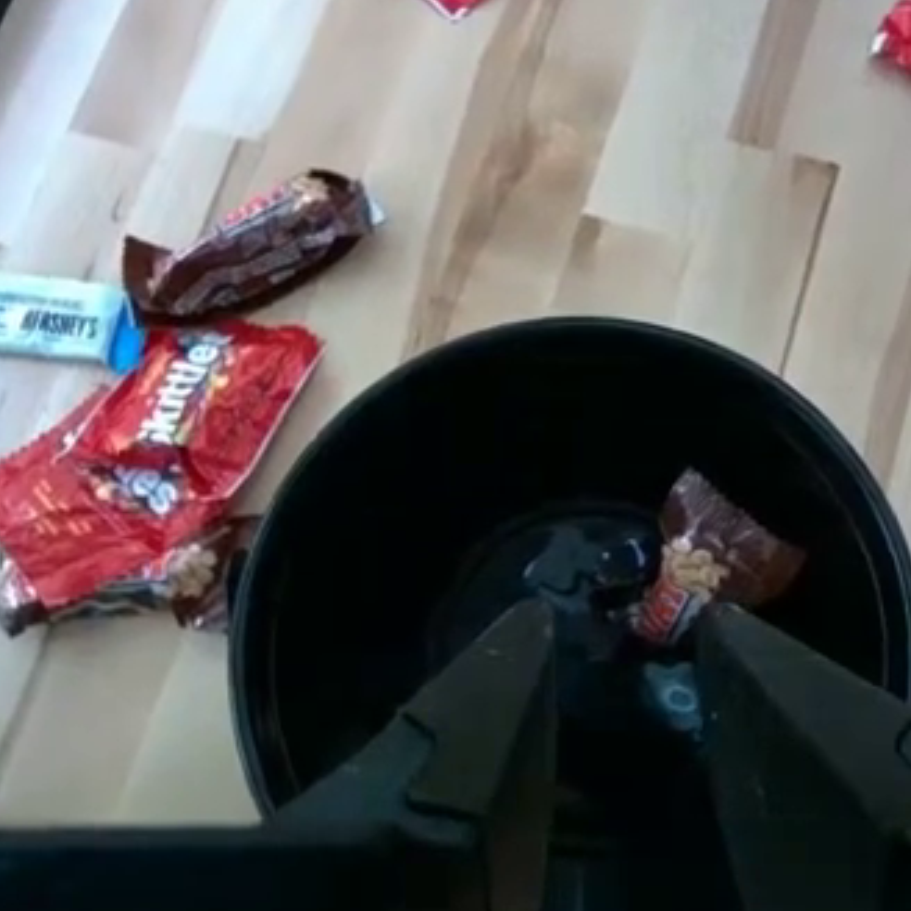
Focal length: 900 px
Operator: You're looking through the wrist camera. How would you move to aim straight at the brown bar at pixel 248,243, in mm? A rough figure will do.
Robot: Move the gripper 119mm to the left and 26mm up.
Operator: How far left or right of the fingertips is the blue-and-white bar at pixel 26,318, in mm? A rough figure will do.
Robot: 210mm to the left.
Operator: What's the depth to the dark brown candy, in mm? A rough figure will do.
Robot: The dark brown candy sits about 238mm away.
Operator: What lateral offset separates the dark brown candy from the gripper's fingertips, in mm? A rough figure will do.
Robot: Something like 32mm to the right.
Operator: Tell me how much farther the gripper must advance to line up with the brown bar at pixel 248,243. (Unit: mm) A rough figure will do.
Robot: 238mm forward.
